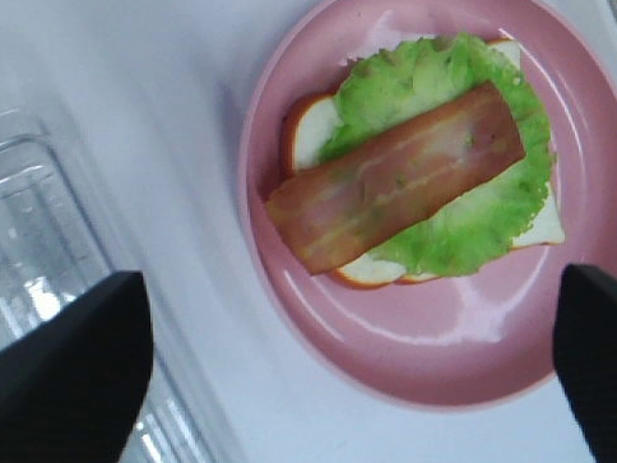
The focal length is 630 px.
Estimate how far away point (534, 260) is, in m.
0.34
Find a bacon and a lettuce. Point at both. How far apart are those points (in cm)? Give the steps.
Bacon: pixel (349, 203), depth ≈ 27.4 cm
Lettuce: pixel (398, 84), depth ≈ 29.1 cm
Gap across the image ≈ 5.8 cm
Depth gap = 29.1 - 27.4 = 1.7 cm
Straight-line distance = √(gap across the image² + depth gap²) = √(5.8² + 1.7²) = 6.0 cm
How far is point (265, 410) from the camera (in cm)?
29.1
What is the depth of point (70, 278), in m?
0.27
